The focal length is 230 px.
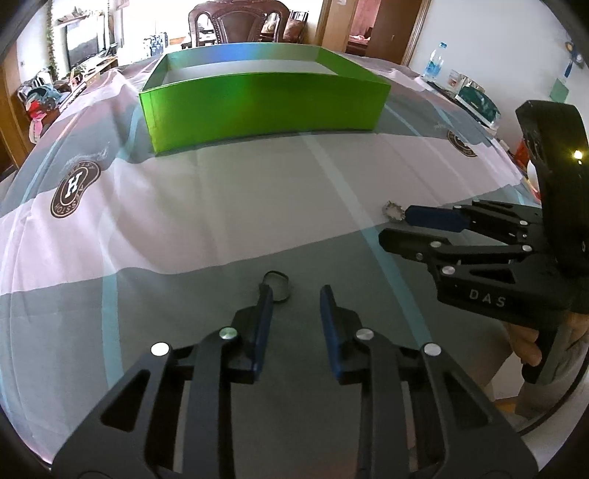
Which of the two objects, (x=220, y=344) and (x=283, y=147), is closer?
(x=220, y=344)

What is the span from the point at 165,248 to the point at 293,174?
12.4 cm

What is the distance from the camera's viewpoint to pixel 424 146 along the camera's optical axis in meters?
0.286

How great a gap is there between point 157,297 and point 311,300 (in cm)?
9.8

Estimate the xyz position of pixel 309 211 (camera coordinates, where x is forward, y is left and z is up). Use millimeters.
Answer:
(176, -11, 17)

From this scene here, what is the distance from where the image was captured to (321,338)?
0.404 ft

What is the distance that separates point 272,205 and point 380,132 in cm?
20.7

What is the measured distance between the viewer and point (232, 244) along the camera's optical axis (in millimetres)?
149

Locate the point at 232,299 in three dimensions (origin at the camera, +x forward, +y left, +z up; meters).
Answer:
(0.129, 0.038, -0.039)

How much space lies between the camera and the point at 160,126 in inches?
6.52

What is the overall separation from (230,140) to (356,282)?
18.1 centimetres

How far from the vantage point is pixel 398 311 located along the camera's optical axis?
0.456ft

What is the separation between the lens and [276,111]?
0.204 metres

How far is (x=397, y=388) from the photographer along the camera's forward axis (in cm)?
4.9

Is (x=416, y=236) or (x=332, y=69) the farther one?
(x=332, y=69)

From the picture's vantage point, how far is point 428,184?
0.748 ft

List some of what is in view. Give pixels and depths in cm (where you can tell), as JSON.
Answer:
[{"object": "silver ring", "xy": [394, 212]}, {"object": "small dark ring", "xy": [278, 285]}, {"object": "water bottle", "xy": [434, 64]}, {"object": "green box", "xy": [265, 107], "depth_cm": 19.6}]

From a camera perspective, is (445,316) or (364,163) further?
(364,163)
